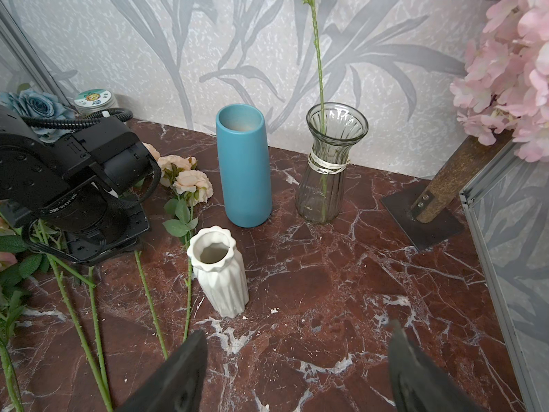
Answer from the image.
- If the image is read out row by row starting from the top, is the marble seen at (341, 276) reached before the teal cylinder vase?
= no
- Sweeping your eyes across this photo in one direction, from which side, left or right, should you start so that the marble is seen before the teal cylinder vase?
= right
- If I exchange the positions of the teal cylinder vase and the marble, which way does the teal cylinder vase travel in this photo, right or left?
= right
- Treating the image as a 2D array with row 0 at the bottom, is the teal cylinder vase in a lower-numbered row than the marble?
= no
